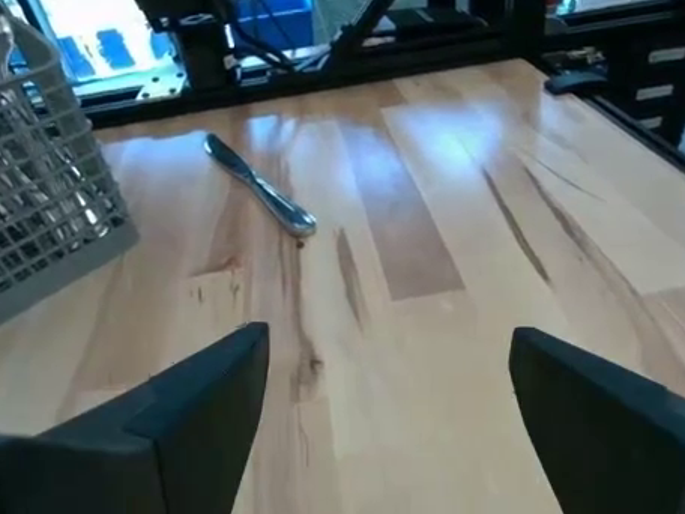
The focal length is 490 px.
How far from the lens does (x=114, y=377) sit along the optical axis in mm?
269

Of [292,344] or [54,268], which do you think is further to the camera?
[54,268]

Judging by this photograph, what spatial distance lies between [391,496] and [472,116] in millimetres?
373

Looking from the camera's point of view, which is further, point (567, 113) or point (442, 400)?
point (567, 113)

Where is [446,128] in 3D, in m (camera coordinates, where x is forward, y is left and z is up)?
(0.455, -0.098, 0.120)

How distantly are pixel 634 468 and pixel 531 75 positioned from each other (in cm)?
54.3

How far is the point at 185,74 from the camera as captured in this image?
56.4cm

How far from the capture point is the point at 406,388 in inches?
9.35

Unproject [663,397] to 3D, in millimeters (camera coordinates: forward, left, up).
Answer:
(70, -47, -21)

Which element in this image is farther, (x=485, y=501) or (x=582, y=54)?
(x=582, y=54)

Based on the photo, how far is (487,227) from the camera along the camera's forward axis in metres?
0.328

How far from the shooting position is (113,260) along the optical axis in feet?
1.176

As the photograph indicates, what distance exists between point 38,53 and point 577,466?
1.144 ft

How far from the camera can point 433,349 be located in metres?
0.254

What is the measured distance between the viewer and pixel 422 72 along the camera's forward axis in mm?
579

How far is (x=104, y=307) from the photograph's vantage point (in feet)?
1.042

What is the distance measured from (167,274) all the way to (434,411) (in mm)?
207

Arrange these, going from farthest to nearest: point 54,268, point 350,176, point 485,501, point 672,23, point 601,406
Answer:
1. point 672,23
2. point 350,176
3. point 54,268
4. point 485,501
5. point 601,406

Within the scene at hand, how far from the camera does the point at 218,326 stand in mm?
290

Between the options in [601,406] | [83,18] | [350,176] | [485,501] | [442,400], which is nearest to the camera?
[601,406]

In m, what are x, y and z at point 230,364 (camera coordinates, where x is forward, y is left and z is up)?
(0.081, 0.019, -0.018)

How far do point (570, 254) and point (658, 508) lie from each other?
0.257m

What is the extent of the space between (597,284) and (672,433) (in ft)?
0.783
